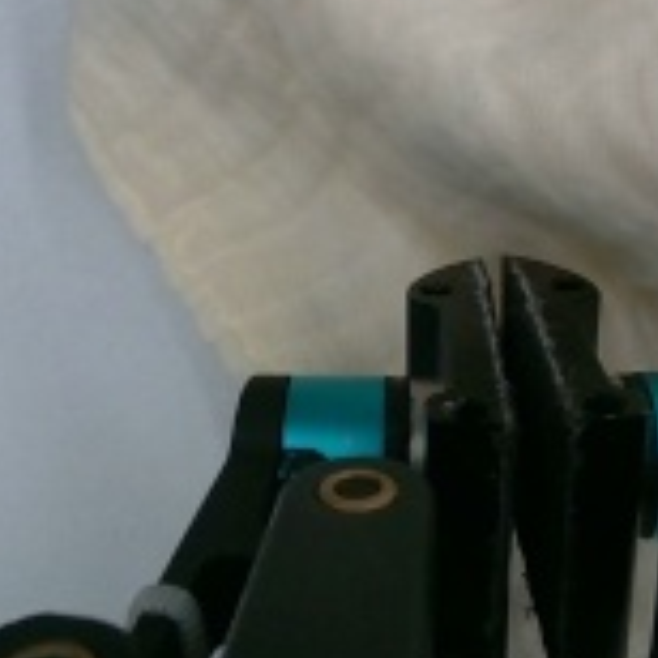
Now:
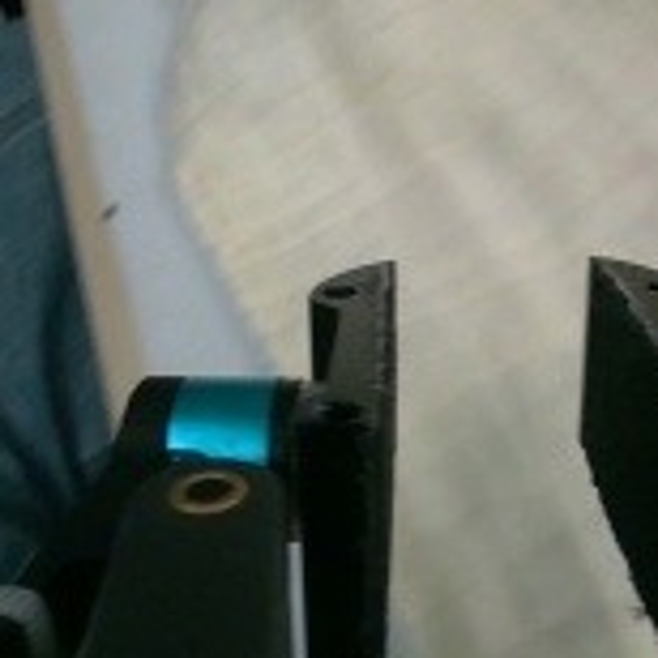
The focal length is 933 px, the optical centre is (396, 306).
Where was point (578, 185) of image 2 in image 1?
[159, 377]
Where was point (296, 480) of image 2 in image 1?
on the gripper
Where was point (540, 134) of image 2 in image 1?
[121, 279]
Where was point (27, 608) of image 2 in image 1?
on the gripper
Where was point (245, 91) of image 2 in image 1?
out of view
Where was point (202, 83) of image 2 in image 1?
out of view
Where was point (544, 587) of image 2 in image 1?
out of view
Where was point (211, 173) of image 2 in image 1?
out of view
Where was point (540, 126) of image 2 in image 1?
[125, 263]
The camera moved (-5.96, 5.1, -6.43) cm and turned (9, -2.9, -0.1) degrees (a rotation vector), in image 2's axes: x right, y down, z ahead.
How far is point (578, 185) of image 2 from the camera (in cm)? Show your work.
In image 1: (159, 377)
Lens distortion: small
With the camera's turn undone = (159, 377) rotated by (-9, 2.9, 0.1) degrees = (203, 525)
Parallax in x = 203 - 578 = -375 px
Pixels from centre = 203 - 396 = -193 px
Depth = (focal length × move right - pixels from centre × move ahead) / parallax = (933 × (-5.96) - (-193) × (-6.43)) / (-375) = (-5560.68 - 1240.99) / (-375) = -6801.67 / (-375) = 18.1 cm
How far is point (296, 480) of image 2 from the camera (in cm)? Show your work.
In image 1: it moves with the camera, so can't triangulate
Depth by eye ≈ 7.6 cm
